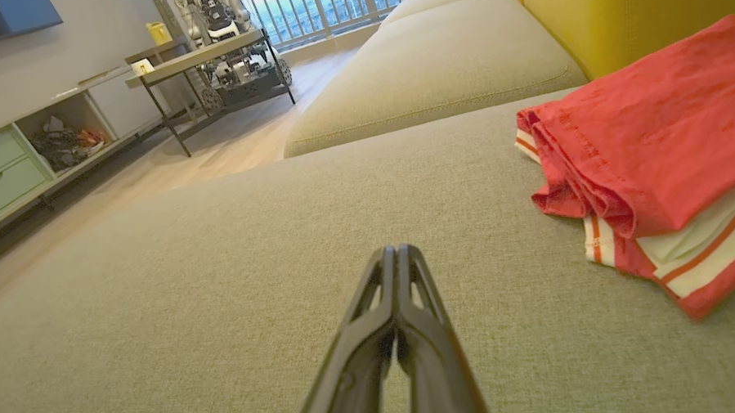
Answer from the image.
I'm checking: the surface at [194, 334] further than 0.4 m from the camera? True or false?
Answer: False
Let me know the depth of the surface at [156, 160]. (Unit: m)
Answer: Close to 2.45 m.
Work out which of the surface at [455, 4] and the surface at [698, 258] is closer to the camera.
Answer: Should be the surface at [698, 258].
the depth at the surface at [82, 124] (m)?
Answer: 2.50 m or so.
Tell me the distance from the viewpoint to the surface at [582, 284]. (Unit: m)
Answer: It's 0.21 m away.
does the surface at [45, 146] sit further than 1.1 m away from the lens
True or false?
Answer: True
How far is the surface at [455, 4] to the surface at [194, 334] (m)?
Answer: About 1.49 m, straight-line.
